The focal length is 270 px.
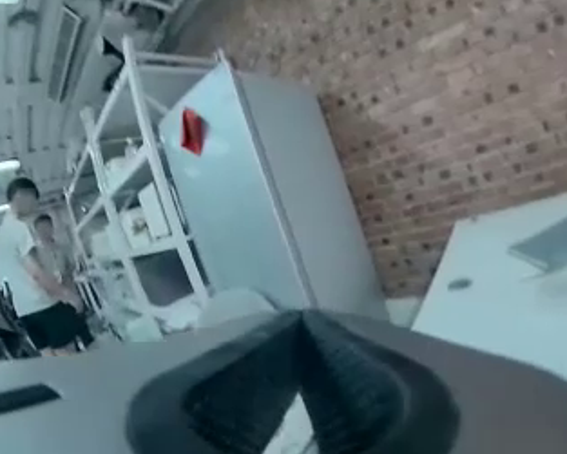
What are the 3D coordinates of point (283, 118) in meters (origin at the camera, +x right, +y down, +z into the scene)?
(-0.003, -0.413, 0.990)

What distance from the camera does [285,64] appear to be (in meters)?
1.348

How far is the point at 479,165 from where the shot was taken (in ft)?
3.139

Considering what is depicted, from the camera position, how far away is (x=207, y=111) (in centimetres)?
90.8

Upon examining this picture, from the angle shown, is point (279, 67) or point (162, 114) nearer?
point (162, 114)

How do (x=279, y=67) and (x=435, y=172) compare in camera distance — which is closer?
(x=435, y=172)

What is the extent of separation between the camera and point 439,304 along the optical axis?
1.794 feet

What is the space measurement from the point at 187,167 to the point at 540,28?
1.530 m

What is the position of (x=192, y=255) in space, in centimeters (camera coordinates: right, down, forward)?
(-41.3, 13.8, 125.0)

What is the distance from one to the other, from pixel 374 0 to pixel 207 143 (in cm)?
100.3

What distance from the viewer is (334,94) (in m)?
1.244

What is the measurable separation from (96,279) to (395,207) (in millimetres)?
2840

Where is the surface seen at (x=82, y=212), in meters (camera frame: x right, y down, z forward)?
(-2.760, -0.104, 3.365)

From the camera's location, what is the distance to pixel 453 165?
1022 mm

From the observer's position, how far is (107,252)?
2.277 m

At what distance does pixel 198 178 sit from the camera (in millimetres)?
1055

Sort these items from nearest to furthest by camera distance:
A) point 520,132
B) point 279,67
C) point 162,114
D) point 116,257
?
1. point 520,132
2. point 162,114
3. point 279,67
4. point 116,257

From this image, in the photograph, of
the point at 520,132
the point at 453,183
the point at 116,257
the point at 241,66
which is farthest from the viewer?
the point at 116,257

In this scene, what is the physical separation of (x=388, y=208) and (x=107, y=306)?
2940mm

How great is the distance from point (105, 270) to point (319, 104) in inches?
93.11

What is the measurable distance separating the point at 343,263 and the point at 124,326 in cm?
193.3

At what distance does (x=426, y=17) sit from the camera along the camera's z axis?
0.848 m

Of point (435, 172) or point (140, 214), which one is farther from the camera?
point (140, 214)
